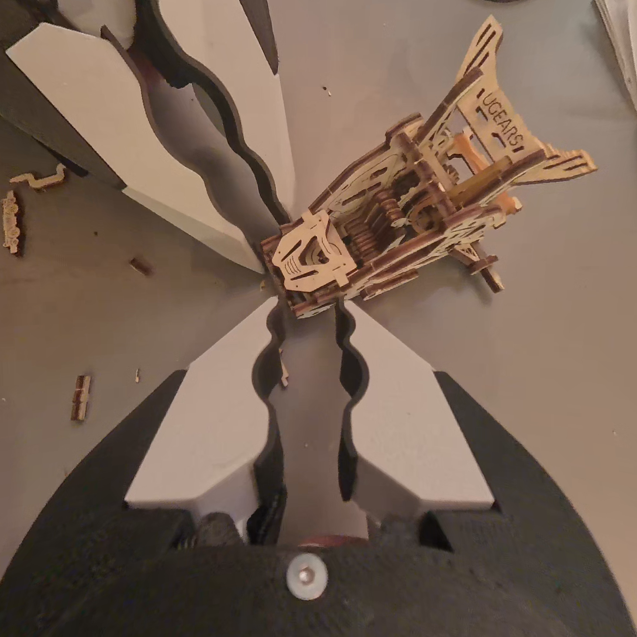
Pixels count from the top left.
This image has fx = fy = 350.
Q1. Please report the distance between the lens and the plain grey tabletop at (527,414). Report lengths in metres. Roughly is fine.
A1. Roughly 0.16 metres from the viewpoint.

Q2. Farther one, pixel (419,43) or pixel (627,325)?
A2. Pixel (419,43), I'd say.

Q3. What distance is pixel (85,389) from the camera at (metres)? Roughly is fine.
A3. Roughly 0.14 metres from the viewpoint.

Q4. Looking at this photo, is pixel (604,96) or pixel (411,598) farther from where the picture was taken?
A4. I'd go with pixel (604,96).

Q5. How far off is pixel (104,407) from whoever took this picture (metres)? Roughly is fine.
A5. Roughly 0.15 metres.

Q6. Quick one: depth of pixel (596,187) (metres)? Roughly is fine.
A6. Its depth is about 0.19 metres.

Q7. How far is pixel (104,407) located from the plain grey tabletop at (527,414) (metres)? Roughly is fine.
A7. My estimate is 0.19 metres.

